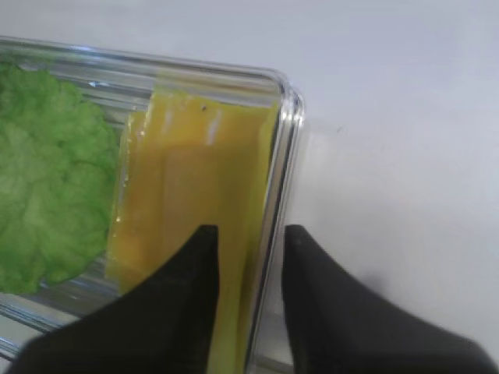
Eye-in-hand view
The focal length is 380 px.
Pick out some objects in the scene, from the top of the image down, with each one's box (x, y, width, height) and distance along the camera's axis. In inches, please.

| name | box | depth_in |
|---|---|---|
| clear plastic container | [0, 37, 304, 328] | 8.0 |
| green lettuce leaf | [0, 64, 118, 229] | 7.9 |
| yellow cheese slice | [108, 91, 169, 283] | 6.5 |

